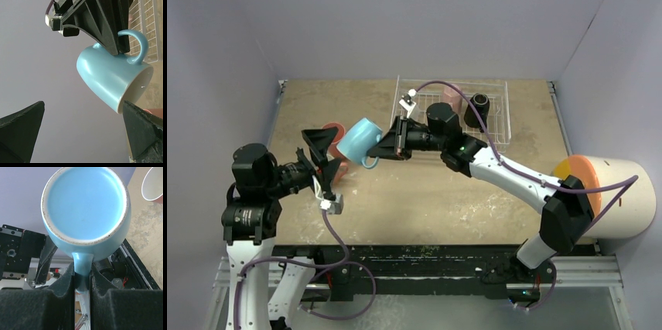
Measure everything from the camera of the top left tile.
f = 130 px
Counting only the direction the gripper points, the pink cup at pixel (160,114) is ahead of the jaw tips by 10.1 centimeters.
